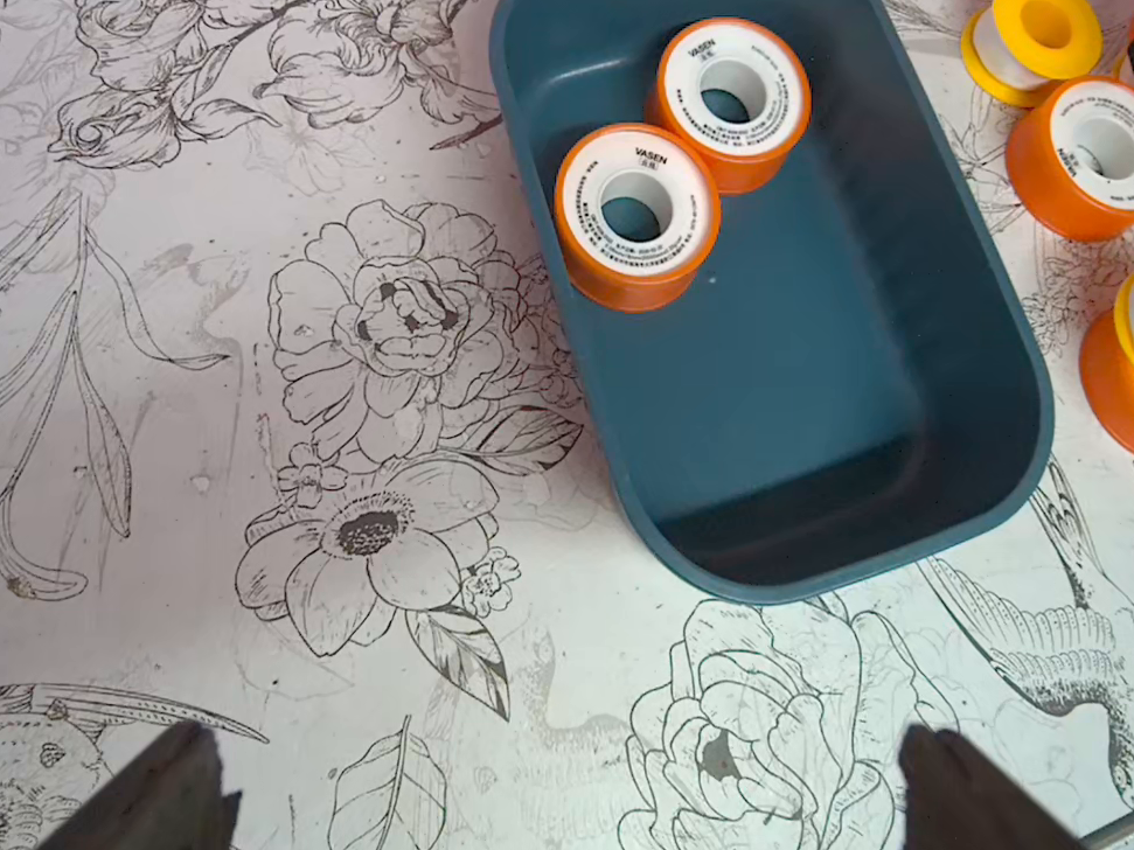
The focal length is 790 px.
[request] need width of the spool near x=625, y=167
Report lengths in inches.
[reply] 2.8 inches
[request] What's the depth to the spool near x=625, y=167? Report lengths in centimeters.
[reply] 33.4 centimeters
